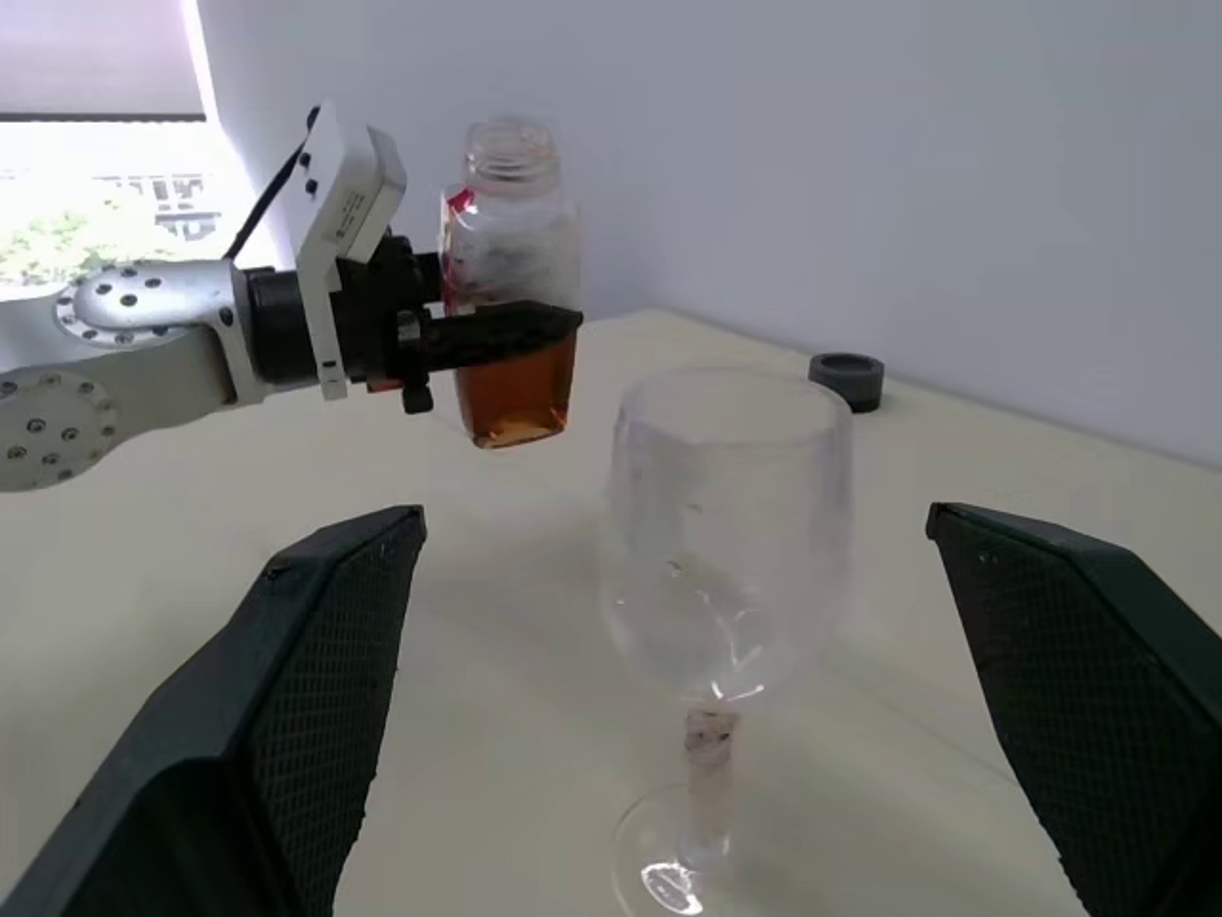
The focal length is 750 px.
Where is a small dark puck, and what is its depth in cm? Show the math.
Location: (850, 373)
Opposite edges: (816, 383), (883, 383)
Span in the image = 883 − 816 = 67 px
Physical span ≈ 5.1 cm
Depth = focal length × physical span ÷ span in the image = 750 × 5.1 ÷ 67 = 57.1 cm
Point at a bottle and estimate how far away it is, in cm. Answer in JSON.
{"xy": [510, 247], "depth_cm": 29.5}
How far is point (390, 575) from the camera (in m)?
0.089
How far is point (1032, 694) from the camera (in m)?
0.080
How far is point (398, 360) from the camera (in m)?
0.303
